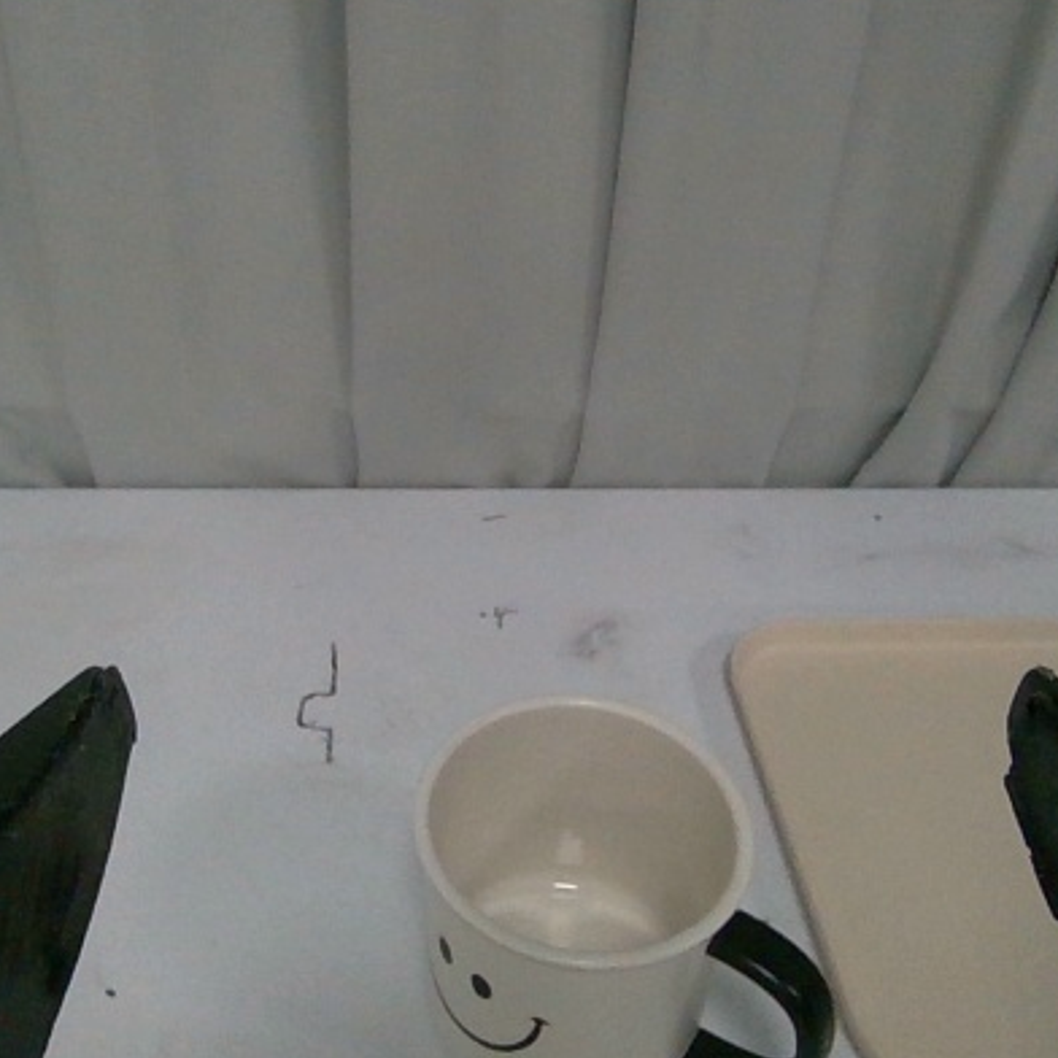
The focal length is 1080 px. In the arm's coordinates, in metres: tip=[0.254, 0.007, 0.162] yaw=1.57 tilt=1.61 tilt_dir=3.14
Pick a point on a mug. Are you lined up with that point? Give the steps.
Mug: pixel (560, 921)
Going straight down, the gripper lands: below the picture
Offset right in the picture ≈ 0.038 m
Offset up in the picture ≈ 0.171 m
Picture right, in the arm's axes = (cos(yaw), sin(yaw)) = (cos(1.57), sin(1.57)) = (0.001, 1.000)
Picture up, in the arm's axes = (-sin(yaw), cos(yaw)) = (-1.000, 0.001)
Move = offset right × picture right + offset up × picture up = 0.038 × (0.001, 1.000) + 0.171 × (-1.000, 0.001) = (-0.171, 0.038) m
New position = tip + move = (0.254, 0.007) + (-0.171, 0.038) = (0.083, 0.045) m
Length of the move = √((-0.171)² + 0.038²) = 0.175 m
Lined up (within 0.02 m)? 0.175 ≥ 0.02, so no
